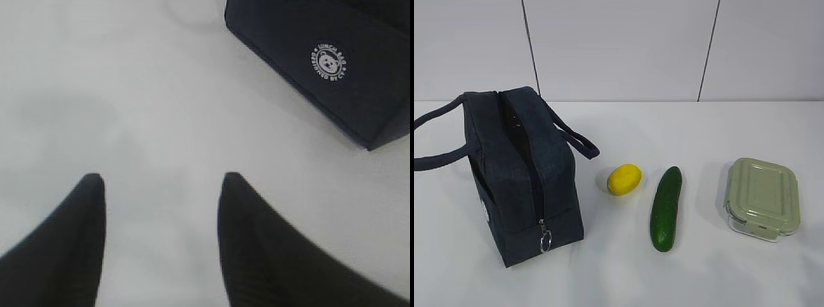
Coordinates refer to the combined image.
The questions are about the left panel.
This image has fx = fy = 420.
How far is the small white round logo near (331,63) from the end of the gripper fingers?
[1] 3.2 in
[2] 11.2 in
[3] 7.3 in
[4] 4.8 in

2

